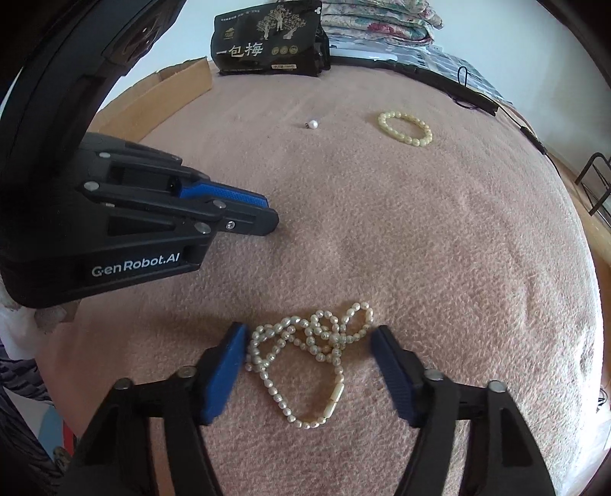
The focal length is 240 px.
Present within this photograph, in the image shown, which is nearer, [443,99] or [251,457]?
[251,457]

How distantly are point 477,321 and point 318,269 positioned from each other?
0.102 meters

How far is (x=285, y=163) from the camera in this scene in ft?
0.573

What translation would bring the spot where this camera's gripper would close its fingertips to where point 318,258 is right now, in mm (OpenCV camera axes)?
(5, -41, 6)

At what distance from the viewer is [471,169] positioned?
17.1 cm

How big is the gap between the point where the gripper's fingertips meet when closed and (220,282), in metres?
0.058

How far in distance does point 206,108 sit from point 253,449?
1.200 feet

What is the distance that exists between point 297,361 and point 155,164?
0.129 m

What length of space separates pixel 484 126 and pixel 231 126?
347 mm

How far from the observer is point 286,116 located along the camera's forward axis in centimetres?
21.5

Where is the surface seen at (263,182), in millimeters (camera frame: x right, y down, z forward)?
(-32, -62, 165)

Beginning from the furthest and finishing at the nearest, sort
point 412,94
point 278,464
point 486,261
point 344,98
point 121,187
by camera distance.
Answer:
point 412,94
point 344,98
point 486,261
point 278,464
point 121,187

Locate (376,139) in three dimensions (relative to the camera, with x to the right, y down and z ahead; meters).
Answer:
(0.064, -0.117, 0.188)

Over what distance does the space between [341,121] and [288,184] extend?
10.8cm

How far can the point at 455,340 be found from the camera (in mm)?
107

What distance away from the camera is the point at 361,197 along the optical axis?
155 mm

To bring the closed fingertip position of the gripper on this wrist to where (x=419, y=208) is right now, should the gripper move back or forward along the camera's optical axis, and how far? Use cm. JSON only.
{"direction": "forward", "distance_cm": 2.0}

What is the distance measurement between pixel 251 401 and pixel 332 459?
50mm

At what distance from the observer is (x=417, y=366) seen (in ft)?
0.257

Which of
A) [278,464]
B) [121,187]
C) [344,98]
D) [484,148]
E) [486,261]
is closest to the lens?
[121,187]

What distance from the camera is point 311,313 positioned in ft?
0.395

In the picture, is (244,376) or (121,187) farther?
(244,376)

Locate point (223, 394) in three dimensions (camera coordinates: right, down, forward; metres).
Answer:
(-0.032, 0.049, 0.076)

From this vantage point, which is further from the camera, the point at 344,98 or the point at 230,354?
the point at 344,98

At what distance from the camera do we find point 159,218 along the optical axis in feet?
0.231

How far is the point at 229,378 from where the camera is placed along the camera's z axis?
0.277ft

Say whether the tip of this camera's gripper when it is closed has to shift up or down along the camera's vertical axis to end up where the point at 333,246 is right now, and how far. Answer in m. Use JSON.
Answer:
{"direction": "up", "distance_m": 0.048}
